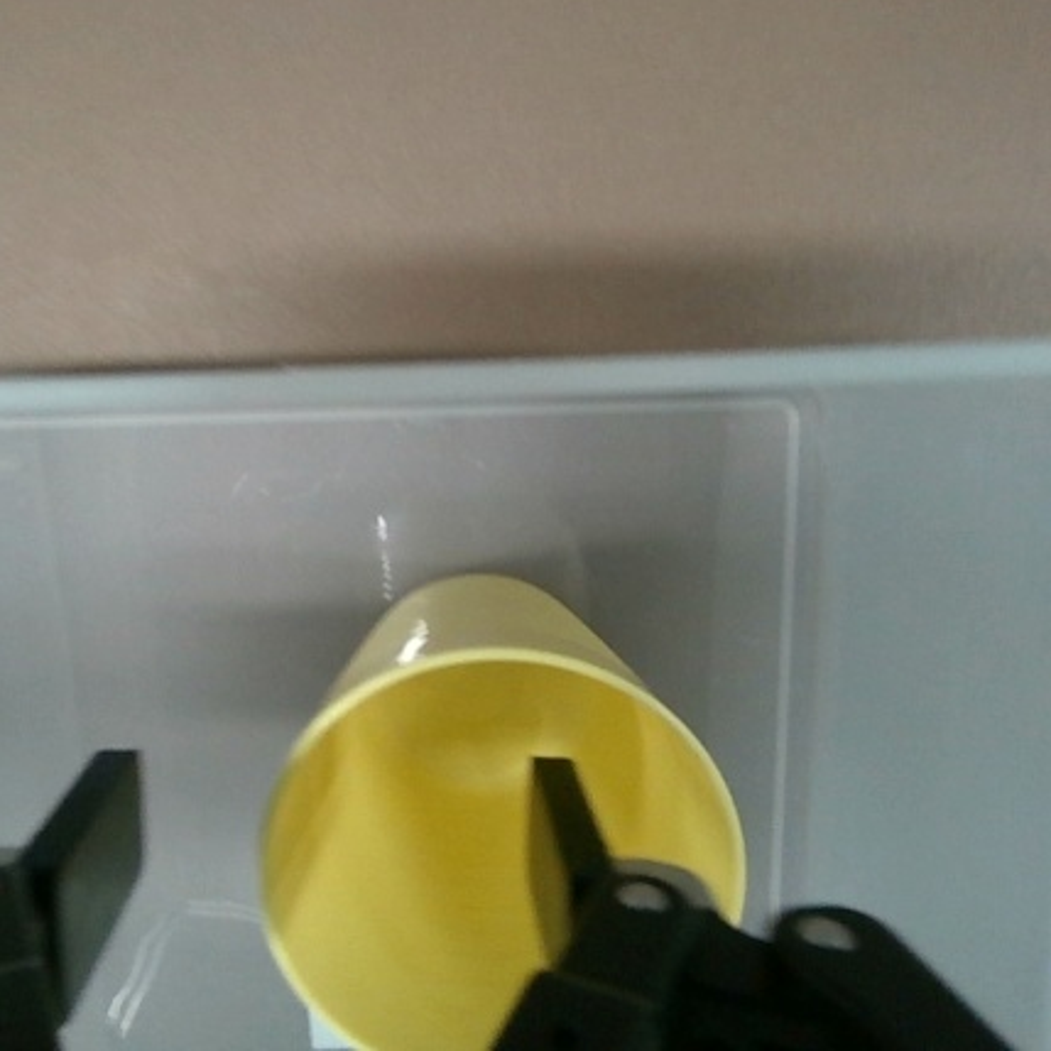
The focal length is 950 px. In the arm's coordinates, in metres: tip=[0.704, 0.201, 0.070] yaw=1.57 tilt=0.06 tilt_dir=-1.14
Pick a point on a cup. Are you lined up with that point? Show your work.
Cup: at (400, 917)
Where the gripper would land: (354, 754)
Offset right in the image ≈ 0.010 m
Offset up in the image ≈ -0.027 m
Image right, in the arm's axes = (cos(yaw), sin(yaw)) = (cos(1.57), sin(1.57)) = (0.001, 1.000)
Image up, in the arm's axes = (-sin(yaw), cos(yaw)) = (-1.000, 0.001)
Move = offset right × image right + offset up × image up = 0.010 × (0.001, 1.000) + (-0.027) × (-1.000, 0.001) = (0.027, 0.010) m
Goal = tip + move = (0.704, 0.201) + (0.027, 0.010) = (0.731, 0.211) m
Length of the move = √(0.027² + 0.010²) = 0.029 m
Lined up (within 0.02 m)? 0.029 ≥ 0.02, so no
